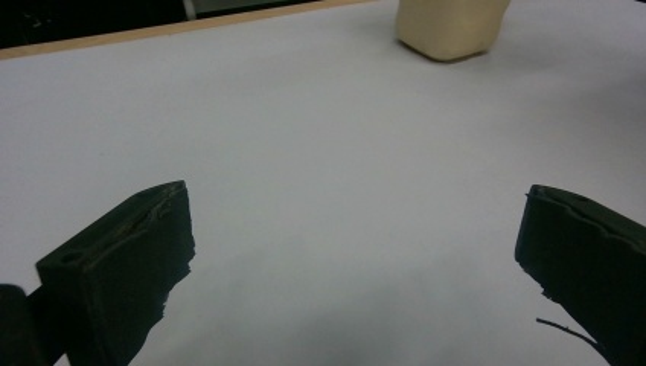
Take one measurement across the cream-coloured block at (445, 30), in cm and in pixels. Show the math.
True size ≈ 9.6 cm
Edges: (396, 30), (498, 30)
Size in pixels = 498 - 396 = 102 px
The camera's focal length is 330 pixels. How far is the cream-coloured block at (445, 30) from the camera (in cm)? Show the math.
Distance = focal length · true size / size in pixels = 330 · 9.6 / 102 = 31.1 cm
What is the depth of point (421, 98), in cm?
27.3
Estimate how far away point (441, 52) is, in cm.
31.0
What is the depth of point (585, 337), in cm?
13.8
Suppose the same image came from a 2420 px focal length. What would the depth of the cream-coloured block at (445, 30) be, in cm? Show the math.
Distance = focal length · true size / size in pixels = 2420 · 9.6 / 102 = 227.8 cm
